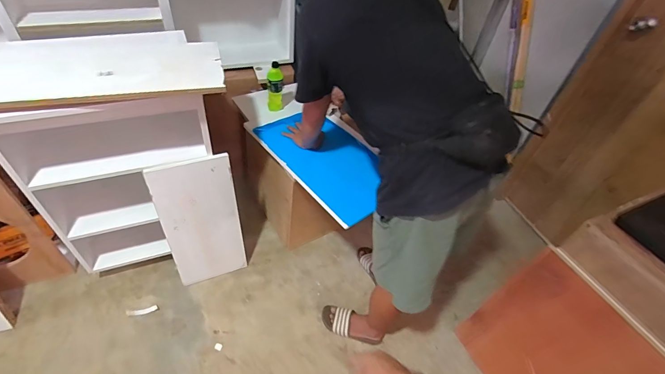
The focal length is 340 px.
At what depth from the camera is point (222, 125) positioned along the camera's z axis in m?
1.70

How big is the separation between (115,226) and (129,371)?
56.9 centimetres

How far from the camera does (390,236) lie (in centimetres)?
99.3

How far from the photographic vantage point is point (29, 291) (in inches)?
56.46

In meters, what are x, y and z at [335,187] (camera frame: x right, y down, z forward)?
(0.010, 0.002, 1.235)

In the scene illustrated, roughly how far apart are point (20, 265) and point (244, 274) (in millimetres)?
915

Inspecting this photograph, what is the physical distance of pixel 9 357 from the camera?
123.5 cm

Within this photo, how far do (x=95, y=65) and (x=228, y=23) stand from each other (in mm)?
729

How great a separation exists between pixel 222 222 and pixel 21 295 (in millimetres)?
916

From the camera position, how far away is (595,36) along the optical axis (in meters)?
1.55

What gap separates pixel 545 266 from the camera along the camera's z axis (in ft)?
3.81

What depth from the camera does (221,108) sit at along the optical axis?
1652 millimetres

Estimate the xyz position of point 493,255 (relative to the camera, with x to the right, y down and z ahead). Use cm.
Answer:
(83.9, 35.9, 183.0)

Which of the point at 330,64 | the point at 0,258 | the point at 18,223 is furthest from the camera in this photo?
the point at 0,258

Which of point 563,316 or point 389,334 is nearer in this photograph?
point 563,316

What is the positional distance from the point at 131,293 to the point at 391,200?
4.137 feet

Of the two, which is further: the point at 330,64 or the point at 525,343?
the point at 525,343

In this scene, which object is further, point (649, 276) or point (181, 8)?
point (181, 8)

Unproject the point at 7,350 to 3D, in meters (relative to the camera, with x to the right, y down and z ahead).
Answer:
(-1.244, 0.626, 1.249)

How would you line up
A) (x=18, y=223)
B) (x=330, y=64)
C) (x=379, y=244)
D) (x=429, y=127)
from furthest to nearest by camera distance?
(x=18, y=223) → (x=379, y=244) → (x=330, y=64) → (x=429, y=127)

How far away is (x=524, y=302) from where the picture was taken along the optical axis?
4.015 ft

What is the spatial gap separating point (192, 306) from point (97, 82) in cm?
96.9

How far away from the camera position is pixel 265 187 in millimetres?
1645
